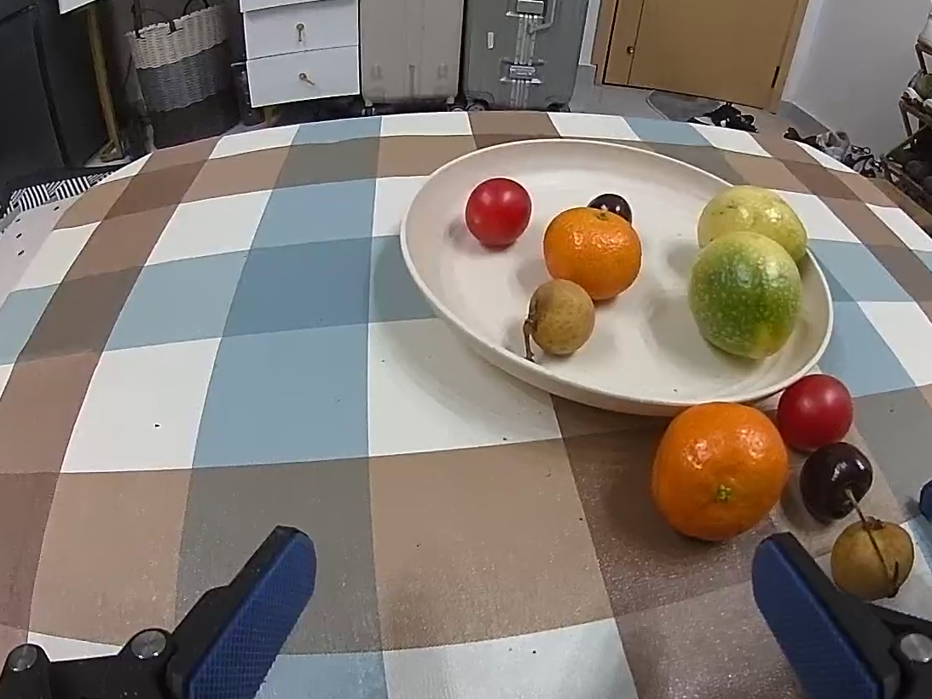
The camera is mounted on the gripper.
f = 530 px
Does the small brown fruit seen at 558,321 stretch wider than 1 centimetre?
Yes
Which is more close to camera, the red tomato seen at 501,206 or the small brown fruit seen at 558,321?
The small brown fruit
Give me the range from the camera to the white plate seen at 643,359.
Approx. 21 centimetres
